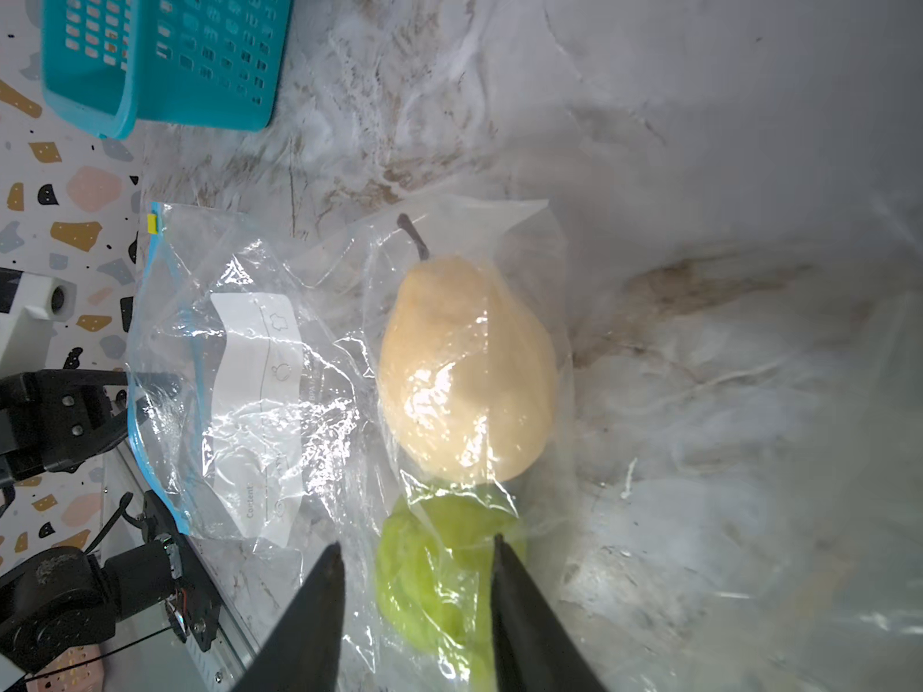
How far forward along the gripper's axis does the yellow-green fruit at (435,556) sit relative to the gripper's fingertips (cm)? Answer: 4.5cm
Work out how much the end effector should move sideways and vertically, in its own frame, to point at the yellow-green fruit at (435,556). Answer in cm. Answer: right: 0.6cm and down: 5.9cm
